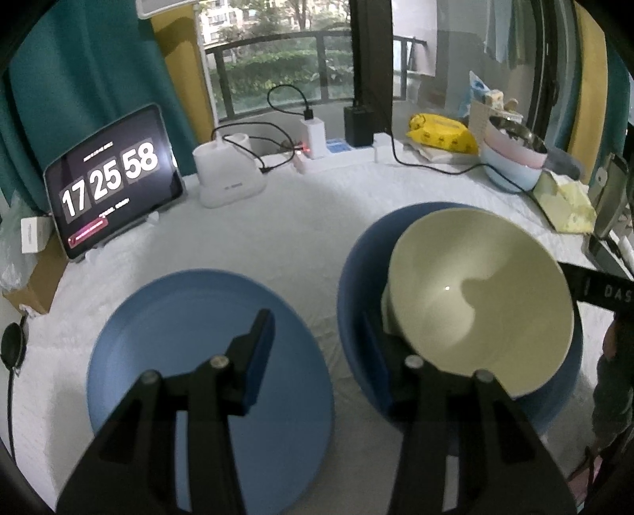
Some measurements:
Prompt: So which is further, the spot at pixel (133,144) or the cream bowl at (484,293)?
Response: spot at pixel (133,144)

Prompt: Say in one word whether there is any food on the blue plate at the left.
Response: No

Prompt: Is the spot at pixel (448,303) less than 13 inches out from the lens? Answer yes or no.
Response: yes

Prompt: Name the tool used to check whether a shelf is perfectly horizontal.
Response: A spirit level

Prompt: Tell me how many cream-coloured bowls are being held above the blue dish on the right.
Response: Just one

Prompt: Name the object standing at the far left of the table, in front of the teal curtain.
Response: It is a tablet-like screen showing a digital clock.

